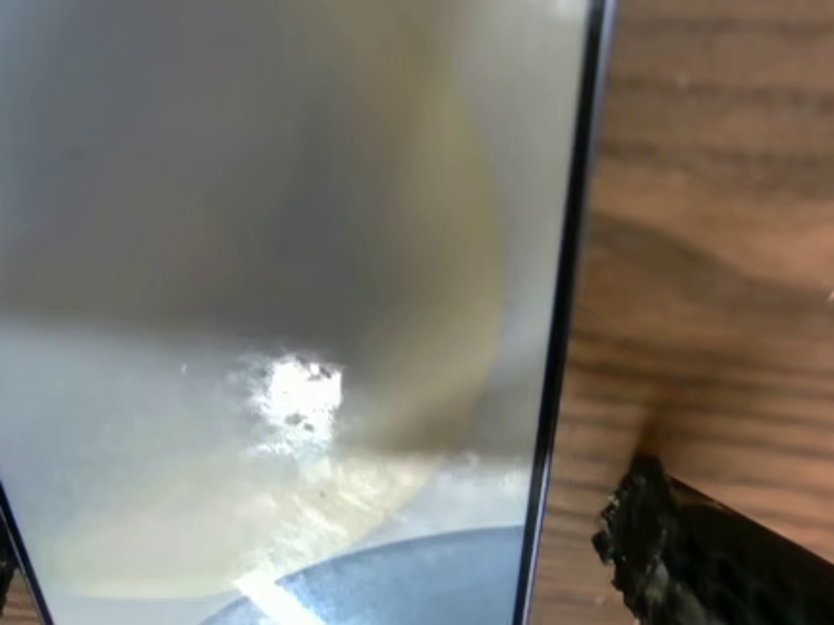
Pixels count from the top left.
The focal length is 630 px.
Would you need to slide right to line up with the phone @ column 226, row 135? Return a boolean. False
